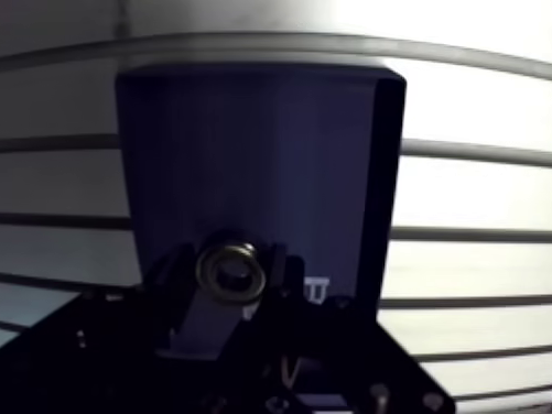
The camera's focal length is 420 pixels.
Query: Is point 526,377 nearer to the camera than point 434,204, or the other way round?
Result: Point 434,204.
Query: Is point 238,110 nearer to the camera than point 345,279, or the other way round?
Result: Point 238,110.
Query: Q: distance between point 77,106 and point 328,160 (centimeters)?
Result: 13.8 cm.
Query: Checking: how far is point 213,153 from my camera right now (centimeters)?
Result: 20.9 cm.
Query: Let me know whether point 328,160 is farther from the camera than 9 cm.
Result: Yes.
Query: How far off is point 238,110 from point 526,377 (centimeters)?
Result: 29.5 cm.
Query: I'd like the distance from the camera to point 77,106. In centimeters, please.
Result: 20.7 cm.
